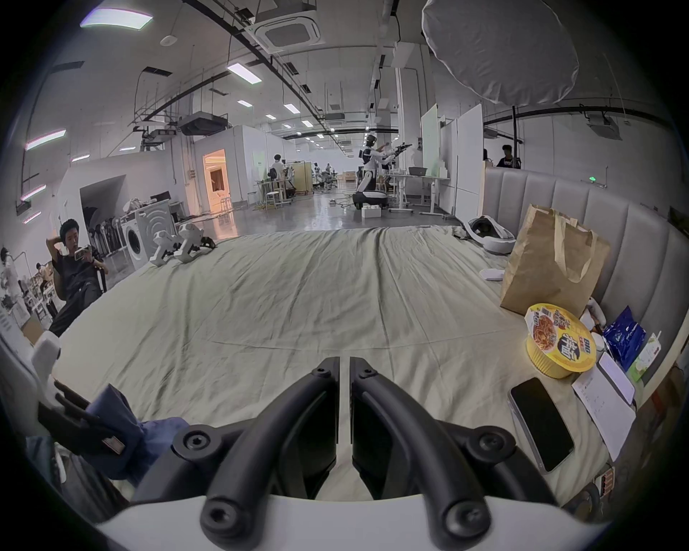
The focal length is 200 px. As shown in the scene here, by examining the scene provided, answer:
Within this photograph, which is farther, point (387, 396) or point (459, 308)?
point (459, 308)

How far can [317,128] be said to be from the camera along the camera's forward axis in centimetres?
591.6

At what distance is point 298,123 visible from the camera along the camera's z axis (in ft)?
19.103

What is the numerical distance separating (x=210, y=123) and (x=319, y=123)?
3.751 m

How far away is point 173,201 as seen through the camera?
526.6 centimetres

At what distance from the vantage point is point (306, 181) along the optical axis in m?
6.268

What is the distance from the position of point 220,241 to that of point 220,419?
3.423 feet

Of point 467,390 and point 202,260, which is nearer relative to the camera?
point 467,390

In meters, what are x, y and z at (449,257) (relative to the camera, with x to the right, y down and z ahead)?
(0.365, -0.067, 0.653)

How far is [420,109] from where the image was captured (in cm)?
418.6

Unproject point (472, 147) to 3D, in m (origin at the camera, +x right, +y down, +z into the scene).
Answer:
(1.740, -1.748, 2.071)

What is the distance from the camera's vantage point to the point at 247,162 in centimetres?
571.7

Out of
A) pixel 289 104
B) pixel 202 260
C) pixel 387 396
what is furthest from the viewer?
pixel 289 104

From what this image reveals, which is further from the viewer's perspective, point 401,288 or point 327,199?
point 327,199

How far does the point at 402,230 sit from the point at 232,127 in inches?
310.88

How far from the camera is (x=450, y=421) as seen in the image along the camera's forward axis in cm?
20.3

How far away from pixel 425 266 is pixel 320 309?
13.94 inches

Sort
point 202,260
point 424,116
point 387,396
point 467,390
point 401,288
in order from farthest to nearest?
point 424,116 → point 202,260 → point 401,288 → point 467,390 → point 387,396

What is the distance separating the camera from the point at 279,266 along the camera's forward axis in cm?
65.4

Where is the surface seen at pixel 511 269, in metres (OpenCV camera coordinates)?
(0.373, -0.015, 0.356)

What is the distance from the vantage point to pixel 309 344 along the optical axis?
0.353m

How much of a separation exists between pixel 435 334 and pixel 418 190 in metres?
5.254

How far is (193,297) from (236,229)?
3767mm
